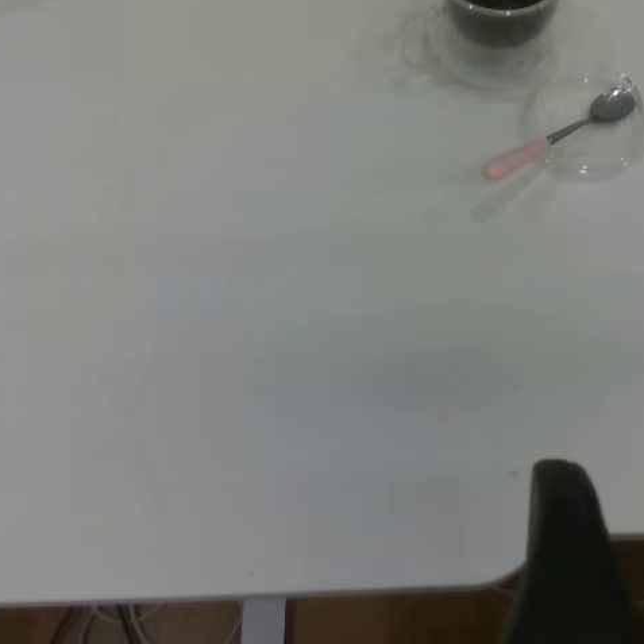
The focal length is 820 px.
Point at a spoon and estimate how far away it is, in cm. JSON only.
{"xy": [614, 103], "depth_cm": 57.9}
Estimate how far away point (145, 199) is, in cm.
55.6
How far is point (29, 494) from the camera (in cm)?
47.1
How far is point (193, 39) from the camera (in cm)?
61.7
